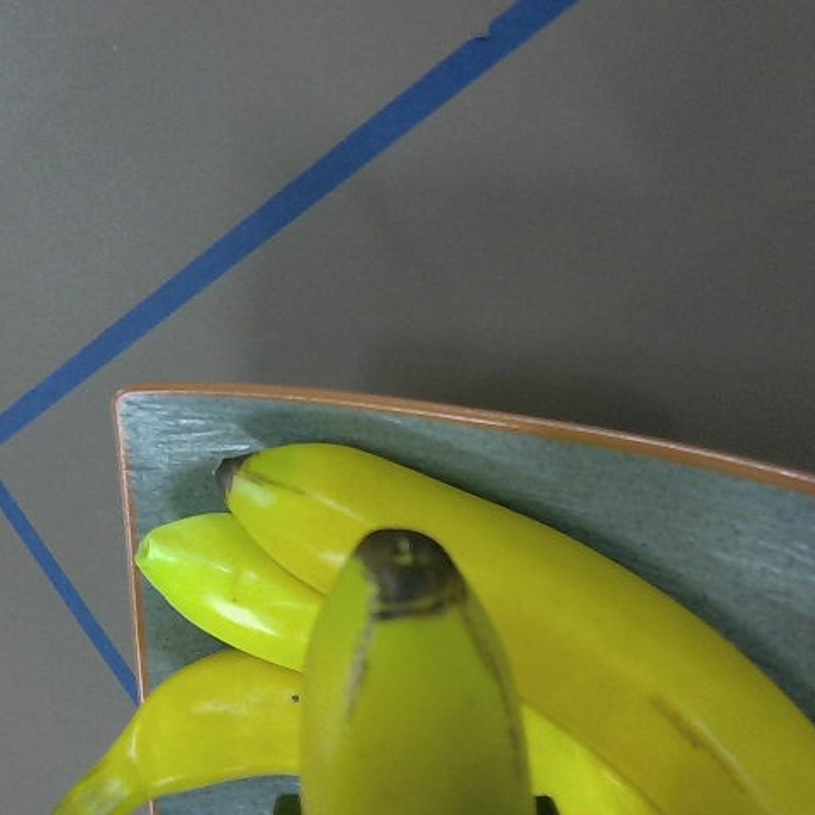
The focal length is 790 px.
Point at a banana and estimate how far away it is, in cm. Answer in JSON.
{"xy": [411, 725], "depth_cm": 14.3}
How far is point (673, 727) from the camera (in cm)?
18.6
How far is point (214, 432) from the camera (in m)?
0.228
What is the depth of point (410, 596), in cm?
15.4
